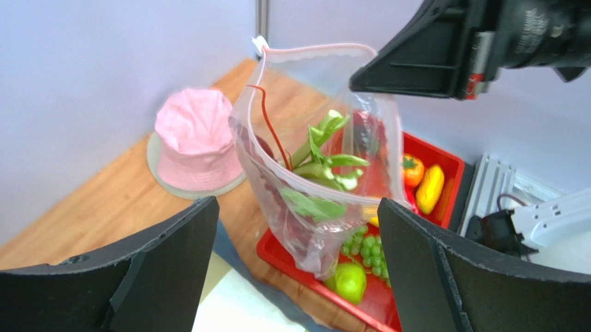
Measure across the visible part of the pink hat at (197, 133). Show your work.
Physical size ≈ 21.6 cm
Edges: (195, 89), (201, 191)
Size in pixels = √((201 − 195)² + (191 − 89)²) = 102 px
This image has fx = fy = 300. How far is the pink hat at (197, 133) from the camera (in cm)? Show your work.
Distance from the camera = focal length × physical size / size in pixels = 300 × 21.6 / 102 = 63.5 cm
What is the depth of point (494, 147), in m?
0.789
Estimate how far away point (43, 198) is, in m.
0.566
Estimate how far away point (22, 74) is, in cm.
44.1
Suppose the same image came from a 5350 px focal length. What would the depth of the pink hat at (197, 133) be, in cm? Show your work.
Distance from the camera = focal length × physical size / size in pixels = 5350 × 21.6 / 102 = 1132.9 cm
